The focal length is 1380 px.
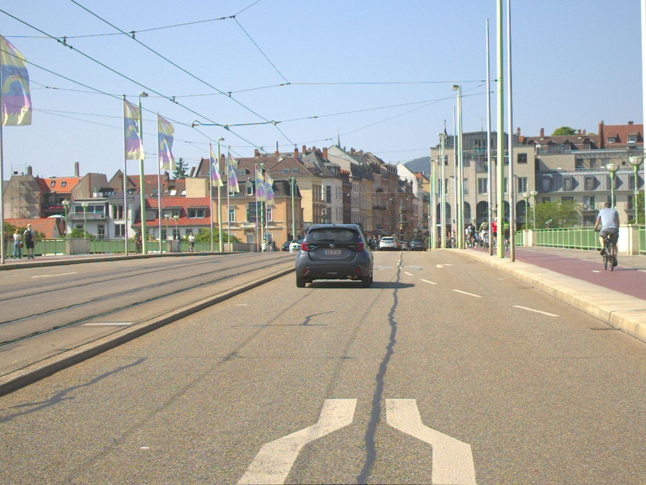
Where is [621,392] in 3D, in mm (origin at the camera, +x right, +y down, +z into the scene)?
(2699, 1348, 12500)

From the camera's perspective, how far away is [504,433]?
32.8ft

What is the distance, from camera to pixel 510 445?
9513mm

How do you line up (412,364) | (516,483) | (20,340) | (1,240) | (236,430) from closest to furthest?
(516,483), (236,430), (412,364), (20,340), (1,240)

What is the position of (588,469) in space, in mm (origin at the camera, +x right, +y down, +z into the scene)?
(1663, 1411, 8641)

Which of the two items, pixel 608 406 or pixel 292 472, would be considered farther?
pixel 608 406

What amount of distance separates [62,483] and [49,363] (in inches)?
234

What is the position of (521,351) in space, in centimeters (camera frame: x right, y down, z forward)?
(235, 128, 1638)

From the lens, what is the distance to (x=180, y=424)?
34.6 feet

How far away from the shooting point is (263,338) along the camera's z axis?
58.9ft

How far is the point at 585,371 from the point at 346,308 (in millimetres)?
10312

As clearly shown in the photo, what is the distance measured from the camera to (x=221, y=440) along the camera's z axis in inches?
379

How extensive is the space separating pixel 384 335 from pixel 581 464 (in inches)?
388

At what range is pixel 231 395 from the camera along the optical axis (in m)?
12.1

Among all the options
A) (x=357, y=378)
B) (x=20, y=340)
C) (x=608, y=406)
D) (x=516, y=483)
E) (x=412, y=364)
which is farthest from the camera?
(x=20, y=340)

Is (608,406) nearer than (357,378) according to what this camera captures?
Yes

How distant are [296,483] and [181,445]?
67.4 inches

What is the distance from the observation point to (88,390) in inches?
497

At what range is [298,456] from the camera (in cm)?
905

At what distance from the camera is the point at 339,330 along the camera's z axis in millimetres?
19338

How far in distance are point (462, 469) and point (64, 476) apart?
244 cm

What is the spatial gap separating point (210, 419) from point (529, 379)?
3925 millimetres

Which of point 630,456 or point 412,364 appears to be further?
point 412,364
